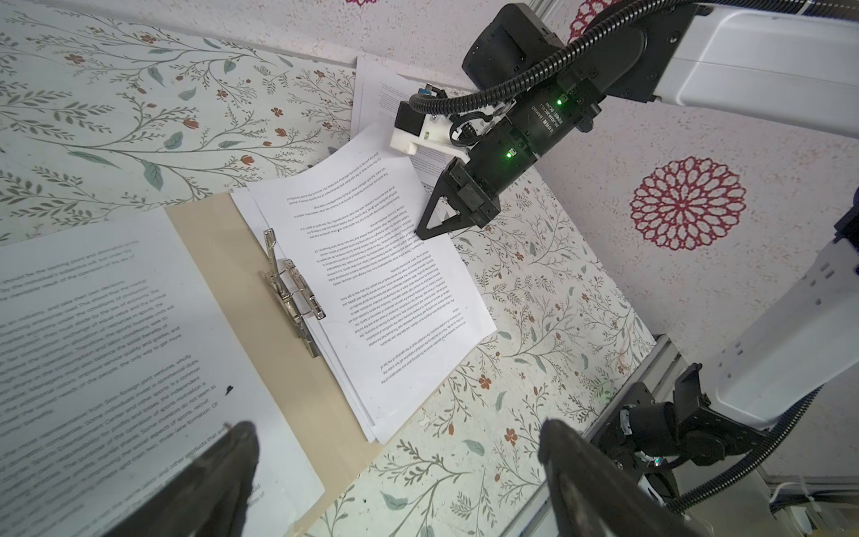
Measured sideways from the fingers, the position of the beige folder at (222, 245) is 184 millimetres to the left.
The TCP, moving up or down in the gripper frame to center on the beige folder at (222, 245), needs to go 33 millimetres down.
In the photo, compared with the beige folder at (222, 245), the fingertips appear lower.
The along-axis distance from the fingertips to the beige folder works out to 229 millimetres.
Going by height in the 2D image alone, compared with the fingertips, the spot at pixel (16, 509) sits lower.
